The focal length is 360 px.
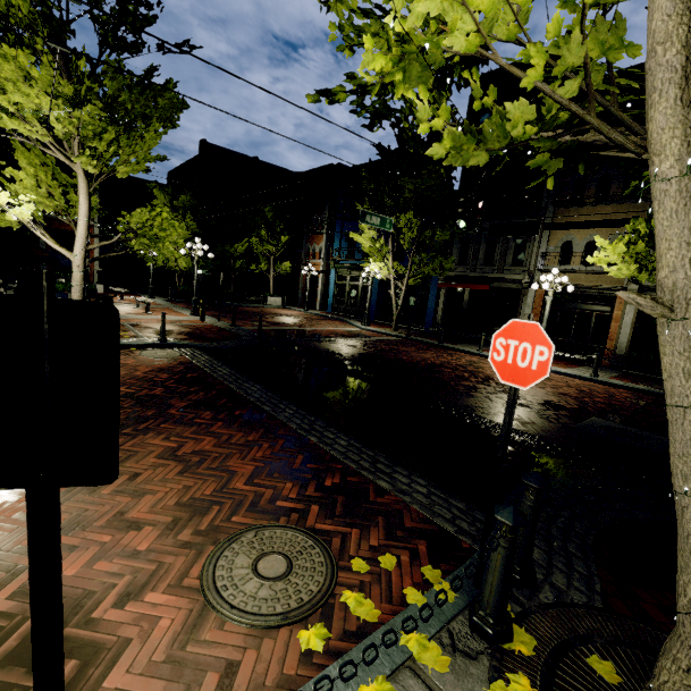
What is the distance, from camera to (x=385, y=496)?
407cm

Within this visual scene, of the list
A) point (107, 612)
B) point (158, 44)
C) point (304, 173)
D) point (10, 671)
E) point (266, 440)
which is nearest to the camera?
point (10, 671)

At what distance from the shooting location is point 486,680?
2059mm

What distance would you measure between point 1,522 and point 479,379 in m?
10.4

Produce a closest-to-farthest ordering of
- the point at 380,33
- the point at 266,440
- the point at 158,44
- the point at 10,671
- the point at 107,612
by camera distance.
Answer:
the point at 10,671 < the point at 107,612 < the point at 380,33 < the point at 266,440 < the point at 158,44

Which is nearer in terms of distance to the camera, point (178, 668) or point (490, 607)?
point (178, 668)

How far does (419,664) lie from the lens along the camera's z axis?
6.91ft

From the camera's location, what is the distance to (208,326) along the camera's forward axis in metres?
14.8

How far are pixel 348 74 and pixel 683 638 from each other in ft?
14.0

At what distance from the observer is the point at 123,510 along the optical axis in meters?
3.37

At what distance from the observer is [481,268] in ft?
66.7

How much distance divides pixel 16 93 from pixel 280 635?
432 inches

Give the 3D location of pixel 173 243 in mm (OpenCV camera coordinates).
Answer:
(-5119, -3026, 10774)

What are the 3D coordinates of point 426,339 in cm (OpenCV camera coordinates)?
(401, -28, 1810)

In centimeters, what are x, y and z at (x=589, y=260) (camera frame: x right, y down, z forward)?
(847, -295, 1267)

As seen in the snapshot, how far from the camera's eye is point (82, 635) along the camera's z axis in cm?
219

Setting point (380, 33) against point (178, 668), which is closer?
point (178, 668)

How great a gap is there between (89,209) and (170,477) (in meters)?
8.98

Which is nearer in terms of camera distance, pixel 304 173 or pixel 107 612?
pixel 107 612

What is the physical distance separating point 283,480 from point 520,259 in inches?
731

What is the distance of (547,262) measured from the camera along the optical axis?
1786cm

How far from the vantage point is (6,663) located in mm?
2004

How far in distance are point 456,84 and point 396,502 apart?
412 cm
